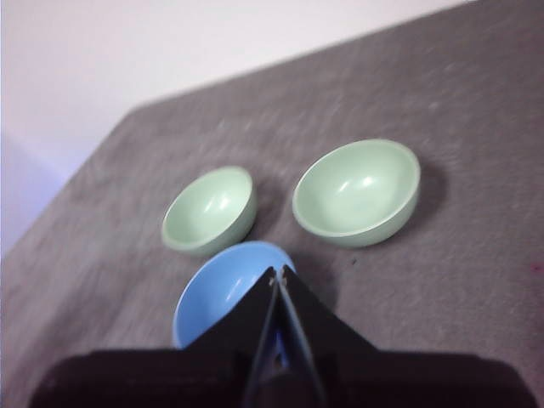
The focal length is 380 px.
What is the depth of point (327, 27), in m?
0.74
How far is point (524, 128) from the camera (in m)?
0.41
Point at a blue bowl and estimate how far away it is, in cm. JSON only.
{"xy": [219, 294], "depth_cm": 42.9}
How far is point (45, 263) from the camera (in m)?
0.71
